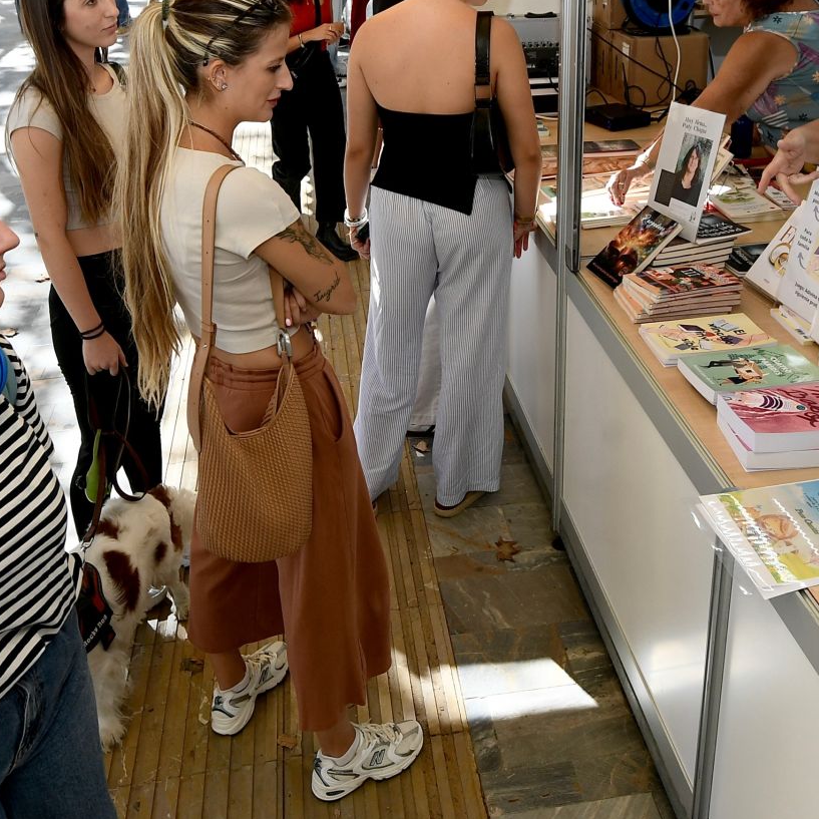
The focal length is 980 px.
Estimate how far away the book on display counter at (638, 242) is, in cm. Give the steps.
Edge pixels: (602, 280), (666, 216)
True size ≈ 22.3 cm
Apparent size = √((666 - 602)² + (280 - 216)²) = 91 px
Depth = focal length · true size / apparent size = 980 · 22.3 / 91 = 240.2 cm
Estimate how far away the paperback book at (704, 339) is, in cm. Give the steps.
Edge pixels: (647, 345), (763, 331)
True size ≈ 24.3 cm
Apparent size = √((763 - 647)² + (345 - 331)²) = 117 px
Depth = focal length · true size / apparent size = 980 · 24.3 / 117 = 203.5 cm
